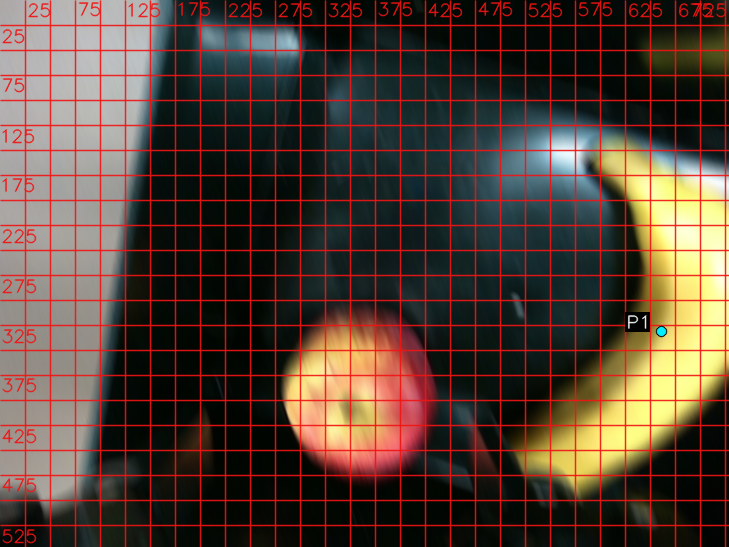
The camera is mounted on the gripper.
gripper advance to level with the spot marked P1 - 1.4 inches
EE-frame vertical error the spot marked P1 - Up by 1.4 inches
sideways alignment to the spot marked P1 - Right by 5.6 inches
